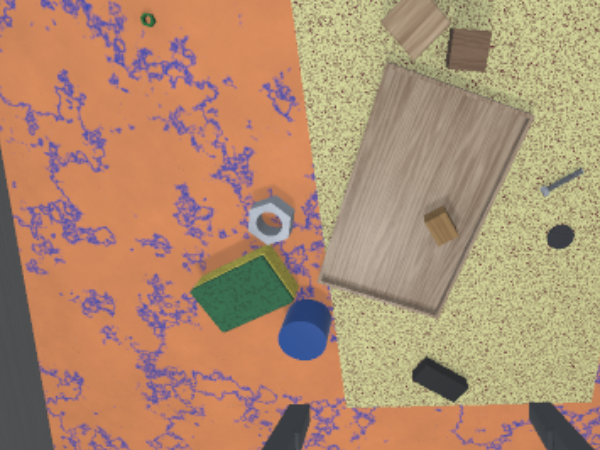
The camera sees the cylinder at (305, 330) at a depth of 44.9cm.
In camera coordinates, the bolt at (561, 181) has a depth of 36.7cm.
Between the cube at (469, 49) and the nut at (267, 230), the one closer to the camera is the cube.
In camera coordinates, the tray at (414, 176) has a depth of 39.9cm.
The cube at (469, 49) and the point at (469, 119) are 6.3cm apart.
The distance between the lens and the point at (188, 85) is 41.5cm.
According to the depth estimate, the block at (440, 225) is 39.3cm from the camera.
